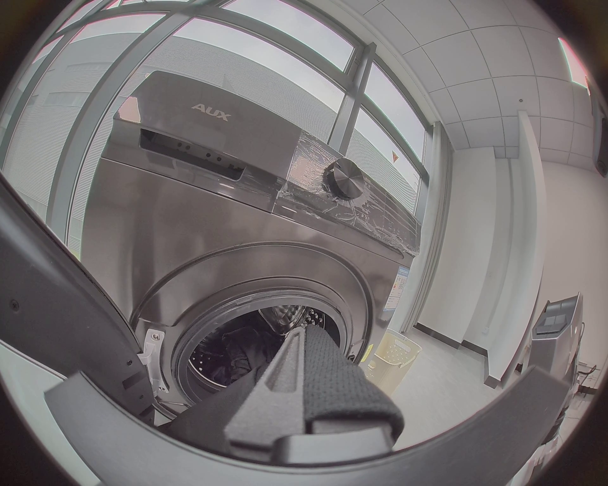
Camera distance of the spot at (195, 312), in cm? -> I'd estimate 16.5 cm.
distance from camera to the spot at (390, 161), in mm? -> Approximately 1410 mm.
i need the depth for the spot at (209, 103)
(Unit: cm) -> About 12.4 cm from the camera.
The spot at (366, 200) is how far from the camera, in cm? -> The spot at (366, 200) sits about 24.1 cm away.
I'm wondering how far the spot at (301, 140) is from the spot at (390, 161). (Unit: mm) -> Close to 1644 mm.
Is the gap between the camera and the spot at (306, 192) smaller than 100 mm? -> Nope.
